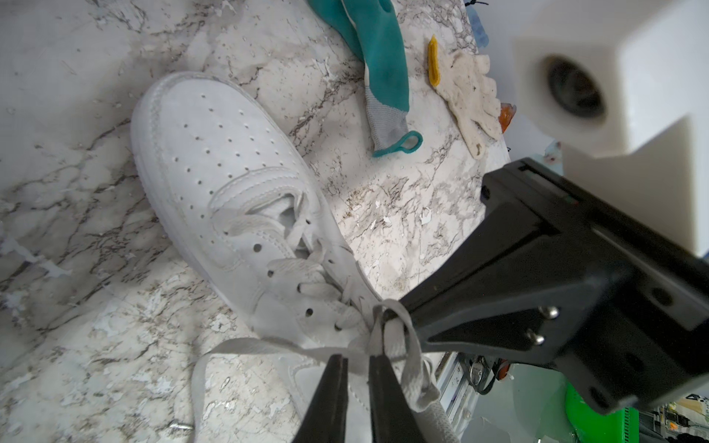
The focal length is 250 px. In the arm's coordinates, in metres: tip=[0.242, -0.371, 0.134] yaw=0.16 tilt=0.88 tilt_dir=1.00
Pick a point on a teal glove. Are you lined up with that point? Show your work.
Teal glove: at (383, 58)
Where the gripper would land if it went straight down: (322, 348)
Offset right in the image: about 0.095 m
Offset up in the image: about 0.223 m
Image right, in the arm's axes = (cos(yaw), sin(yaw)) = (cos(0.16), sin(0.16)) = (0.987, 0.159)
Image up, in the arm's axes = (-sin(yaw), cos(yaw)) = (-0.159, 0.987)
Move = offset right * image right + offset up * image up = 0.095 * (0.987, 0.159) + 0.223 * (-0.159, 0.987) = (0.058, 0.235) m
Goal = tip + move = (0.242, -0.371) + (0.058, 0.235) = (0.300, -0.136) m
Distance to move = sqrt(0.058^2 + 0.235^2) = 0.242 m
Lined up (within 0.02 m)? 0.242 >= 0.02, so no
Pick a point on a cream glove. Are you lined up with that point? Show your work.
Cream glove: at (468, 92)
Where the gripper would land if it went straight down: (322, 348)
Offset right in the image: about 0.290 m
Offset up in the image: about 0.280 m
Image right, in the arm's axes = (cos(yaw), sin(yaw)) = (cos(0.16), sin(0.16)) = (0.987, 0.159)
Image up, in the arm's axes = (-sin(yaw), cos(yaw)) = (-0.159, 0.987)
Move = offset right * image right + offset up * image up = 0.290 * (0.987, 0.159) + 0.280 * (-0.159, 0.987) = (0.242, 0.322) m
Goal = tip + move = (0.242, -0.371) + (0.242, 0.322) = (0.484, -0.049) m
Distance to move = sqrt(0.242^2 + 0.322^2) = 0.403 m
Lined up (within 0.02 m)? 0.403 >= 0.02, so no
